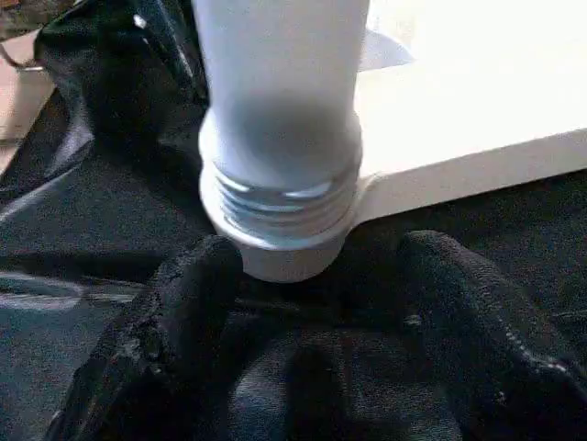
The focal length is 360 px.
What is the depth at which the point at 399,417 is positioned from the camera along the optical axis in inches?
4.50

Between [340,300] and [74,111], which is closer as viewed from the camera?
[340,300]

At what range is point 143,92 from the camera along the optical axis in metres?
0.192

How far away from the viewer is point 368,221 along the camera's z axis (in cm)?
15.2

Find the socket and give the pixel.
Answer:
(280, 221)

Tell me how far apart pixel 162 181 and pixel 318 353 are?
0.100 m

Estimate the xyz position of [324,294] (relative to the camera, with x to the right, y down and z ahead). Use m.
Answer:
(0.011, 0.027, 0.135)

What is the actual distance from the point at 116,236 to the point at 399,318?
0.377ft

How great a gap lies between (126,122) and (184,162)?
0.042m

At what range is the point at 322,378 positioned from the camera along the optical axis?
0.120 meters

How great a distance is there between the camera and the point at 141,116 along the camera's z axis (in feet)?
0.601

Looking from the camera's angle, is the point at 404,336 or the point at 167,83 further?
the point at 167,83

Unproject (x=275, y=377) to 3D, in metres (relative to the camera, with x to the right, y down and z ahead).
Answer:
(-0.006, 0.051, 0.120)

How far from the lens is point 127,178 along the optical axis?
16.3 cm

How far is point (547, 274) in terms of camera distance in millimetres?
140

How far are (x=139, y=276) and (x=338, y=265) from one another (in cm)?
7.7

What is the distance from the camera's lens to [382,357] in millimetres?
124
